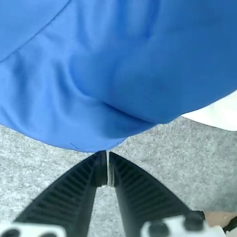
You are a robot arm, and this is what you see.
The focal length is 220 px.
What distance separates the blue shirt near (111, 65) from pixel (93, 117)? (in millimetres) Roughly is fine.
They're about 35 millimetres apart.
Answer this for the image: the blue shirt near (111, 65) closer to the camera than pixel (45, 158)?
yes
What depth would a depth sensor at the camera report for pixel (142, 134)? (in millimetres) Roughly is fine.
Approximately 208 millimetres.
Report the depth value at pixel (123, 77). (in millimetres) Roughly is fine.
Pixel (123, 77) sits about 111 millimetres away.
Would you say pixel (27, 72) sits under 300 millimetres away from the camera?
yes
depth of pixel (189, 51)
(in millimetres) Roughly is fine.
About 104 millimetres from the camera.
